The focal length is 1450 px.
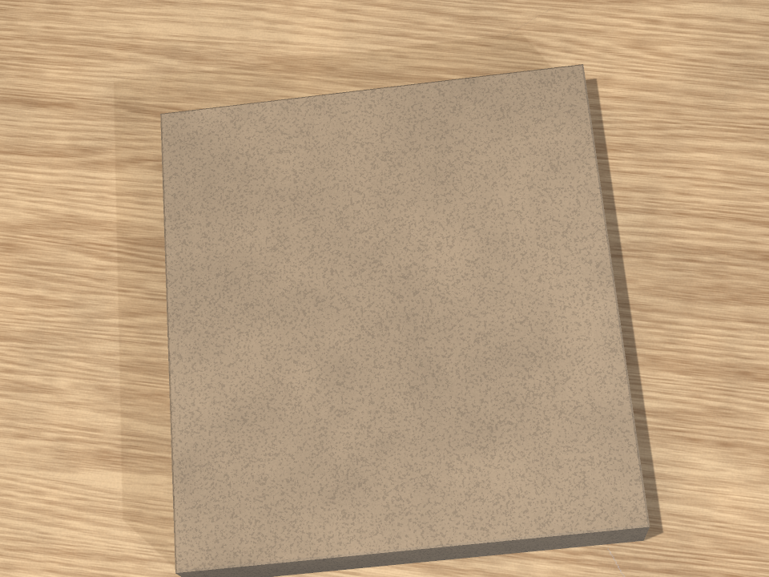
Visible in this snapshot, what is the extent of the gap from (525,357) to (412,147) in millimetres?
98

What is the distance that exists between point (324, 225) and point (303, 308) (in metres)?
0.035

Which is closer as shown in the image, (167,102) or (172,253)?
(172,253)

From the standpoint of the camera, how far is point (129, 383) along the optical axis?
0.594 meters

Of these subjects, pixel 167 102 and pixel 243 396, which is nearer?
pixel 243 396

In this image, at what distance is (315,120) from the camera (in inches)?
23.21

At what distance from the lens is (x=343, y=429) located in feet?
1.790

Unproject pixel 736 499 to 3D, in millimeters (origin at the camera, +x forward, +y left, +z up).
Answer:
(555, -135, -81)

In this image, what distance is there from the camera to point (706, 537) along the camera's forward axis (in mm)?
552

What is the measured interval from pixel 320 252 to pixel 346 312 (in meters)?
0.028

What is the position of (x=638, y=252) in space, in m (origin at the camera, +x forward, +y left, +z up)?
(0.592, -0.104, 0.015)

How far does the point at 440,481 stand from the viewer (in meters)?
0.536

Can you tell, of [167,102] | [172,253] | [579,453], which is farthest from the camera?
[167,102]

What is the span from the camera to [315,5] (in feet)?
2.113

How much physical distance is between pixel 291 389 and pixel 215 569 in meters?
0.073

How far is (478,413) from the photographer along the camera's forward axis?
54.3cm

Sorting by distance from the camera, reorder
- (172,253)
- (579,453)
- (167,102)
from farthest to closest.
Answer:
(167,102), (172,253), (579,453)

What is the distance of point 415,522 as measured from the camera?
1.744 feet

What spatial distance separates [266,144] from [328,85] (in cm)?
5.7

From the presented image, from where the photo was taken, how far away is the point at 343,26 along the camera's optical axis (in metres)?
0.639

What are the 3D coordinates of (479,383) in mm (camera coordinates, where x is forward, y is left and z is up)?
(547, -36, -36)

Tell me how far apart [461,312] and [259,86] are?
150 mm
